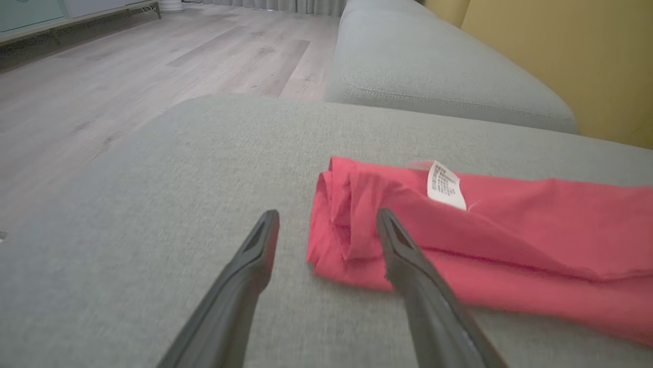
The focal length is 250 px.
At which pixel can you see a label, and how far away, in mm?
(446, 186), 167 mm

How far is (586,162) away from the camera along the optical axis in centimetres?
26.9

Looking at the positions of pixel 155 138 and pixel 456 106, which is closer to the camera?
pixel 155 138

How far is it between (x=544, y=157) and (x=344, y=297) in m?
0.280

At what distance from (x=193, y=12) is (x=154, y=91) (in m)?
2.149

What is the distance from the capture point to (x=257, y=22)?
244.2cm

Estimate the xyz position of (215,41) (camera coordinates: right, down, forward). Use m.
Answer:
(-0.827, -1.148, 1.836)

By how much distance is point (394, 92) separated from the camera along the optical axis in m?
0.502

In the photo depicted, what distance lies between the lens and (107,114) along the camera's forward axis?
0.979 m

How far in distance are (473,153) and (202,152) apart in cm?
27.8

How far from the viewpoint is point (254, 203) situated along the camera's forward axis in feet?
0.633

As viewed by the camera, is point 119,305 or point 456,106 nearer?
point 119,305

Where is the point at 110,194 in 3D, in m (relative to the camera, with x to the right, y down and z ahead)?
(-0.177, 0.000, 0.199)

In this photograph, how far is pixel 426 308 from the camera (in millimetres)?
67

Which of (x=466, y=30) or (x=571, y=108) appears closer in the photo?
(x=571, y=108)

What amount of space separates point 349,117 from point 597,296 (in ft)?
0.893

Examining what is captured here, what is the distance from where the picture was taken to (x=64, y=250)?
16.1 cm

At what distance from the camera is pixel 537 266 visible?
0.146 metres
